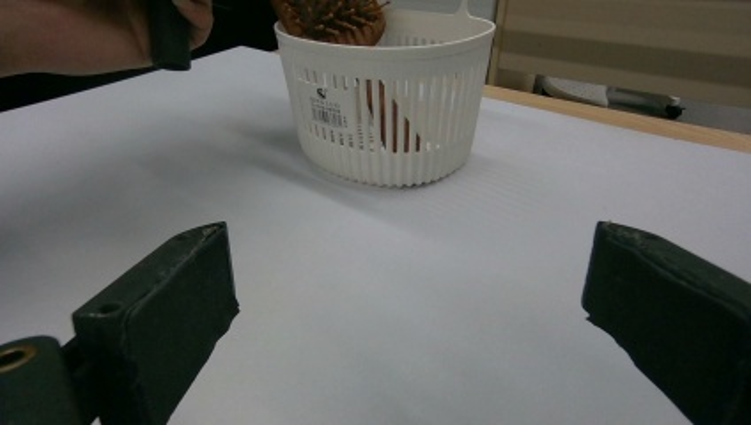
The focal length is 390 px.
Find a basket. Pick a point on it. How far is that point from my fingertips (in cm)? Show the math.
Where the fingertips would meet: pixel (405, 234), depth ≈ 11.2 cm
Basket: pixel (390, 98), depth ≈ 24.3 cm
Ahead = object depth - fingertip depth = 24.3 - 11.2 = 13.1 cm
Right of the fingertips ≈ 0.1 cm
Down from the fingertips ≈ -7.8 cm
Distance = √(ahead² + right² + down²) = √(13.1² + 0.1² + (-7.8)²) = 15.2 cm
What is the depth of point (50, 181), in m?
0.310
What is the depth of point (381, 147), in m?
0.262
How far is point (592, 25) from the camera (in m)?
1.203
